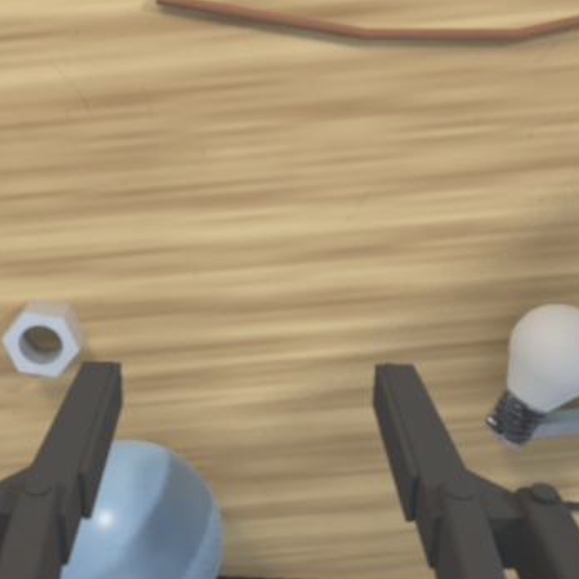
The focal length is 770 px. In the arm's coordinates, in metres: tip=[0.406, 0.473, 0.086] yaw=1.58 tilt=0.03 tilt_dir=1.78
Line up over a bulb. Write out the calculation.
Bulb: pixel (548, 368)
Going straight down, the gripper lands at: (243, 305)
Gap right in the image: about 0.084 m
Gap up in the image: about -0.008 m
Image right, in the arm's axes = (cos(yaw), sin(yaw)) = (cos(1.58), sin(1.58)) = (-0.009, 1.000)
Image up, in the arm's axes = (-sin(yaw), cos(yaw)) = (-1.000, -0.009)
Move = gap right * image right + gap up * image up = 0.084 * (-0.009, 1.000) + (-0.008) * (-1.000, -0.009) = (0.007, 0.084) m
New position = tip + move = (0.406, 0.473) + (0.007, 0.084) = (0.413, 0.557) m
Distance to move = sqrt(0.007^2 + 0.084^2) = 0.084 m
Lined up already (within 0.02 m)? 0.084 >= 0.02, so no
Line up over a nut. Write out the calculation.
Nut: pixel (35, 353)
Going straight down, the gripper lands at: (243, 305)
Gap right in the image: about -0.062 m
Gap up in the image: about -0.013 m
Image right, in the arm's axes = (cos(yaw), sin(yaw)) = (cos(1.58), sin(1.58)) = (-0.009, 1.000)
Image up, in the arm's axes = (-sin(yaw), cos(yaw)) = (-1.000, -0.009)
Move = gap right * image right + gap up * image up = -0.062 * (-0.009, 1.000) + (-0.013) * (-1.000, -0.009) = (0.014, -0.062) m
New position = tip + move = (0.406, 0.473) + (0.014, -0.062) = (0.420, 0.411) m
Distance to move = sqrt(0.014^2 + (-0.062)^2) = 0.064 m
Lined up already (within 0.02 m)? 0.064 >= 0.02, so no
